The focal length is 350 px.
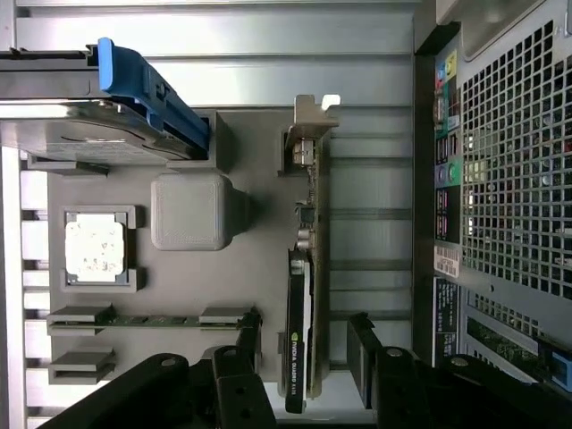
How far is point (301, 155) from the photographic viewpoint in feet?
0.636

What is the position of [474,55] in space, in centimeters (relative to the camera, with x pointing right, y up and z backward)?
(10.8, 9.4, -20.0)

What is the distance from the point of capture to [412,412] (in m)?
0.076

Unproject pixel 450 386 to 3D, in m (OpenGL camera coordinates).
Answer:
(0.045, -0.045, -0.094)

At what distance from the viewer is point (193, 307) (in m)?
0.273

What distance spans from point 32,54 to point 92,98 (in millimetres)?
26

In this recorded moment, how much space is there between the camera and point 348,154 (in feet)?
0.897

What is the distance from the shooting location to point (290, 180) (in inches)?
10.67

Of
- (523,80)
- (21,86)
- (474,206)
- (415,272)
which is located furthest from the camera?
(415,272)

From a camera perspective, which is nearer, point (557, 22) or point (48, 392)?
point (557, 22)

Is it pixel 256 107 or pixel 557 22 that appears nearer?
pixel 557 22

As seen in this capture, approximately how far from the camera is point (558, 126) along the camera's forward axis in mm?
137

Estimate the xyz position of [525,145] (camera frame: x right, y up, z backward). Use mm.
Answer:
(110, 34, -158)

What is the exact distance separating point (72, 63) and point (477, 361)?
16.1 cm

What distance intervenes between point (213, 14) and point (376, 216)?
20.3 cm

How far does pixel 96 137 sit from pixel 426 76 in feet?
0.720

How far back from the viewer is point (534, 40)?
0.150m

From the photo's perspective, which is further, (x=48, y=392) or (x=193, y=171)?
(x=48, y=392)

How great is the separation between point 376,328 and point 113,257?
207mm

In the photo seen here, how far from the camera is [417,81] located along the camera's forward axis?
25.3 cm

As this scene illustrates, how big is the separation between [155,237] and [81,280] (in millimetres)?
168

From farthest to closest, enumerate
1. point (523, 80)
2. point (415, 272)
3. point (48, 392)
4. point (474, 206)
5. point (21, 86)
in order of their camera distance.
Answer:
point (48, 392) > point (415, 272) > point (474, 206) > point (523, 80) > point (21, 86)

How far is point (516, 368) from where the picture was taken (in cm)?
17.5
